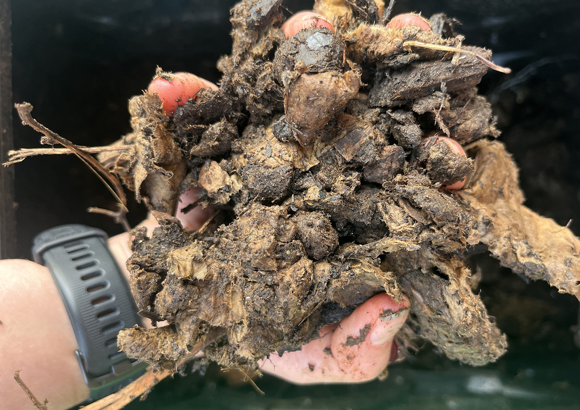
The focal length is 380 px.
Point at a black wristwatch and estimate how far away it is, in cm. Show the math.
Pixel: (91, 302)
Edges: (67, 225), (119, 387)
Apparent size = √((119 − 67)² + (387 − 225)²) = 170 px
Physical size ≈ 6.2 cm
Distance from the camera = focal length × physical size ÷ apparent size = 380 × 6.2 ÷ 170 = 13.9 cm
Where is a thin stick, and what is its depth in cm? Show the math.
Pixel: (81, 155)
Edges: (15, 103), (127, 222)
Apparent size = √((127 − 15)² + (222 − 103)²) = 163 px
Physical size ≈ 5.2 cm
Distance from the camera = focal length × physical size ÷ apparent size = 380 × 5.2 ÷ 163 = 12.1 cm
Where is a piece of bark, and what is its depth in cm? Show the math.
Pixel: (427, 79)
Edges: (369, 94), (490, 56)
Apparent size = √((490 − 369)² + (94 − 56)²) = 127 px
Physical size ≈ 3.8 cm
Distance from the camera = focal length × physical size ÷ apparent size = 380 × 3.8 ÷ 127 = 11.4 cm
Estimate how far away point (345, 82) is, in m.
0.098
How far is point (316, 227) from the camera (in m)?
0.107
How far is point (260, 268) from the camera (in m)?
0.103
